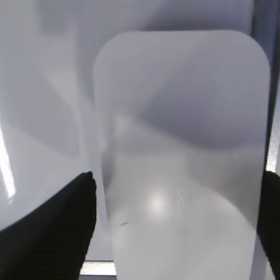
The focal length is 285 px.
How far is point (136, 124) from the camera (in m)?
0.105
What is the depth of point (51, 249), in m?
0.079
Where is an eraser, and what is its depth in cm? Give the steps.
Pixel: (181, 146)
Edge pixels: (103, 155), (263, 155)
Size in pixels = 263 - 103 = 160 px
Physical size ~ 6.0 cm
Depth = focal length * physical size / size in pixels = 285 * 6.0 / 160 = 10.7 cm
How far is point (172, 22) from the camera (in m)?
0.125
